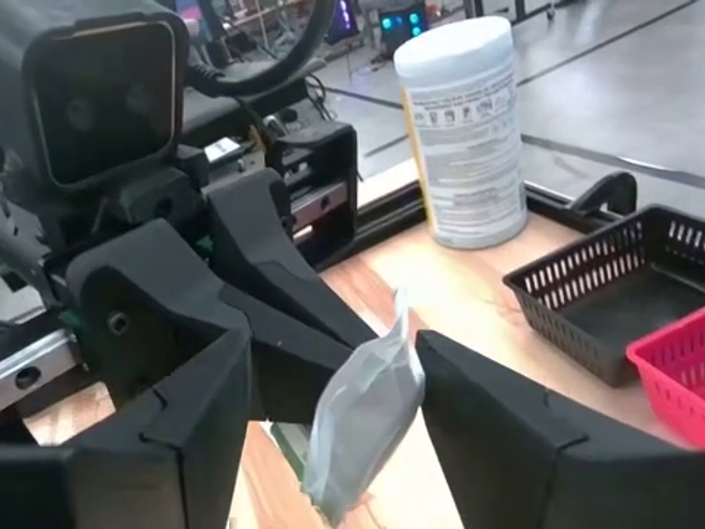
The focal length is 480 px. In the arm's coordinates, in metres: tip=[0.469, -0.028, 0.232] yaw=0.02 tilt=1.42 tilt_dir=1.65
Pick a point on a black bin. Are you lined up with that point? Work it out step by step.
Black bin: at (619, 284)
Spot straight below the gripper: (335, 347)
Error right in the image ≈ 0.207 m
Error up in the image ≈ 0.264 m
Image right, in the arm's axes = (cos(yaw), sin(yaw)) = (cos(0.02), sin(0.02)) = (1.000, 0.020)
Image up, in the arm's axes = (-sin(yaw), cos(yaw)) = (-0.020, 1.000)
Move = error right × image right + error up × image up = 0.207 × (1.000, 0.020) + 0.264 × (-0.020, 1.000) = (0.202, 0.268) m
Goal = tip + move = (0.469, -0.028) + (0.202, 0.268) = (0.671, 0.240) m
Distance to move = √(0.202² + 0.268²) = 0.336 m
Lined up (within 0.02 m)? 0.336 ≥ 0.02, so no
